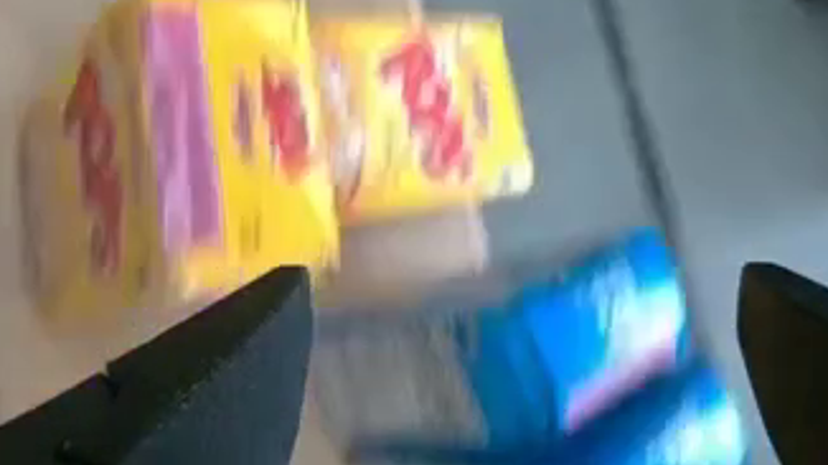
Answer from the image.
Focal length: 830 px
Q1. Follow the gripper's pointing line: does it get within 3.6 cm of the yellow cereal box near <422, 113>? Return a boolean.
A1. false

Q2. If the hand keeps moving straight where it points, how far until the fingertips are level with the yellow cereal box near <422, 113> (cm)?
A2. 20.3 cm

